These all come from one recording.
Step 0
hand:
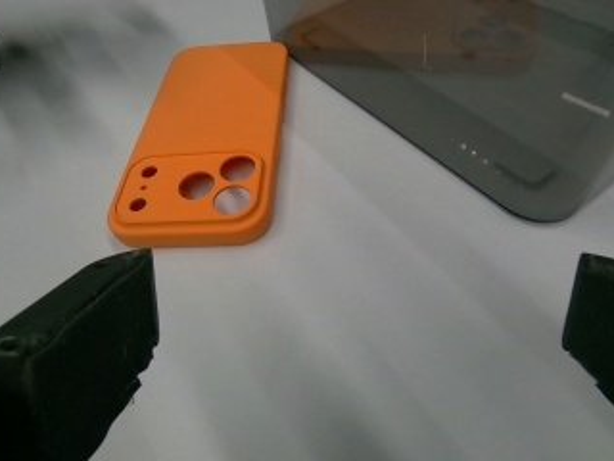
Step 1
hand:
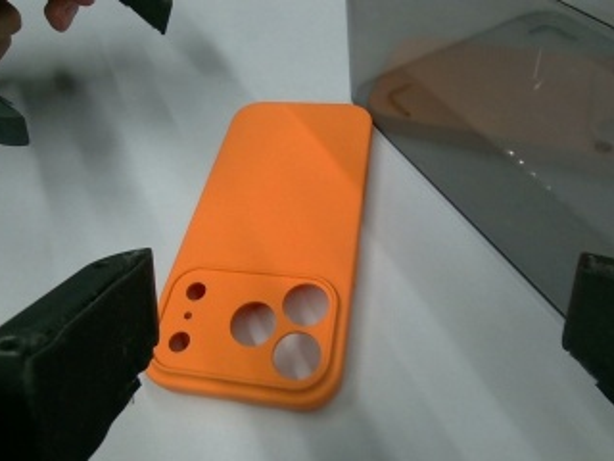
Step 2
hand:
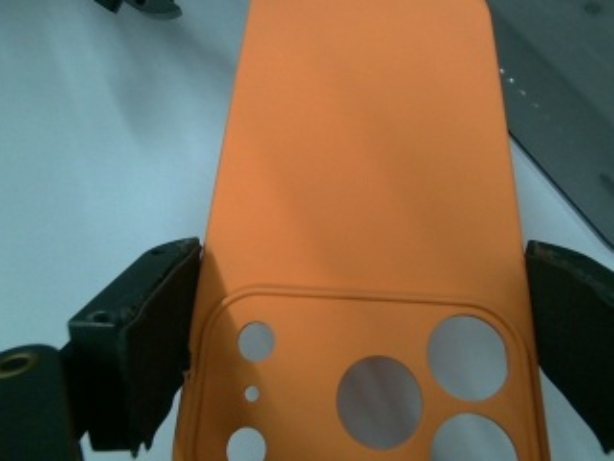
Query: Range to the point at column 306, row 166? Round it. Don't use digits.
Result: nine centimetres
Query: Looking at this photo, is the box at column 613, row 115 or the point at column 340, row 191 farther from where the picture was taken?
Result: the box at column 613, row 115
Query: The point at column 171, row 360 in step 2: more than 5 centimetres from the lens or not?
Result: yes
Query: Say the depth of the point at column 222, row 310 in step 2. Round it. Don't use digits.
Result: eight centimetres
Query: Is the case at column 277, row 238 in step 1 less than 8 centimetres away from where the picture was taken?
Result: no
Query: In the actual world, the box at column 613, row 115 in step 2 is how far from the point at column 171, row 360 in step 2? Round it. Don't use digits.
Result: twenty centimetres
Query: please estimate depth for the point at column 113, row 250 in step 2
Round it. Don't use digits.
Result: sixteen centimetres
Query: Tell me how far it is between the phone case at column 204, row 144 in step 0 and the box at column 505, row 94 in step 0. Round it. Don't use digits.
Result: seventeen centimetres
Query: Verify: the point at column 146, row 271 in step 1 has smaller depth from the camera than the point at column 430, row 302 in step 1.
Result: yes
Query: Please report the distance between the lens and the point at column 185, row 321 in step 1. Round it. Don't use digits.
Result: sixteen centimetres
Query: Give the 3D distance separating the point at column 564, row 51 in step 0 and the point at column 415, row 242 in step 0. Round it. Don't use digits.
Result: seventeen centimetres
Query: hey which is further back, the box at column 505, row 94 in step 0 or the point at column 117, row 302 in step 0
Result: the box at column 505, row 94 in step 0
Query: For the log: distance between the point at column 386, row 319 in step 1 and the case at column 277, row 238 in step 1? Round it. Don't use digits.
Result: six centimetres
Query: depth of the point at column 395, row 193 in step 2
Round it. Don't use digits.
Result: nine centimetres
